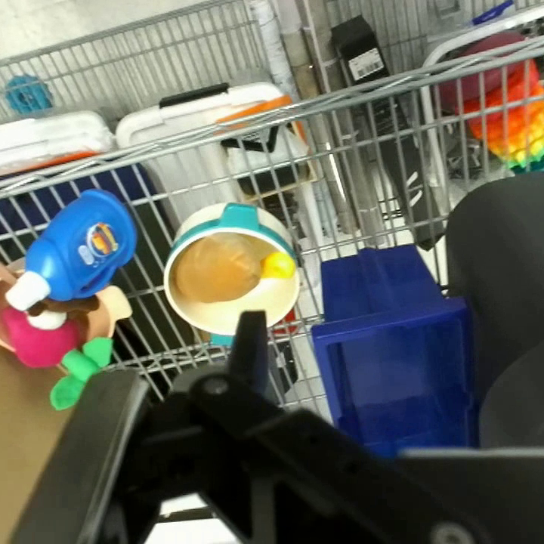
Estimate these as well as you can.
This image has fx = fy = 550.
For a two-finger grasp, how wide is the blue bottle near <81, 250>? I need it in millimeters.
Roughly 70 mm.
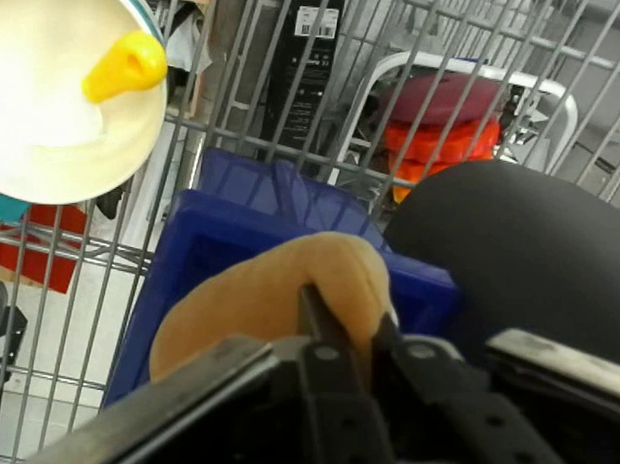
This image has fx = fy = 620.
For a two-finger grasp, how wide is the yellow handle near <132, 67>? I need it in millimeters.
Roughly 21 mm.
